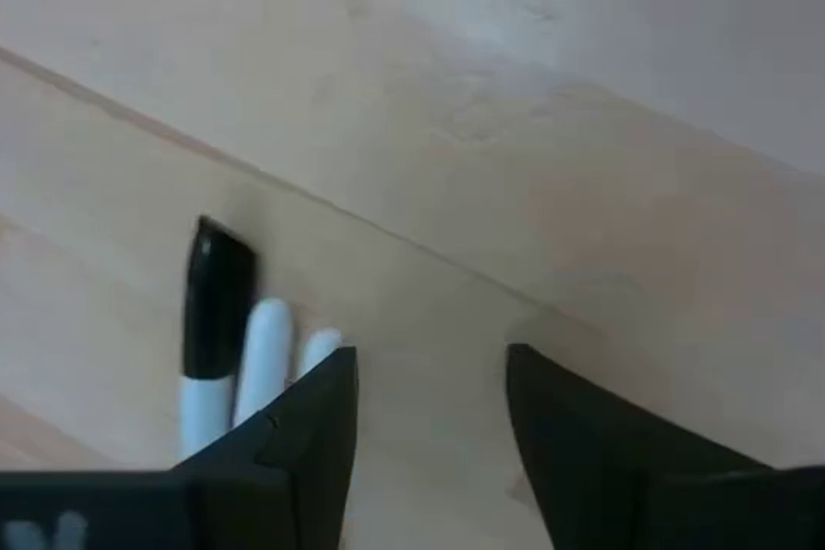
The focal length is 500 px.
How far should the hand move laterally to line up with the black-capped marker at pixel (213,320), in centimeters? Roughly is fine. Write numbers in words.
Left five centimetres.

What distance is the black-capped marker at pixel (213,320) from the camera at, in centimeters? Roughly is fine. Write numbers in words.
Twelve centimetres.

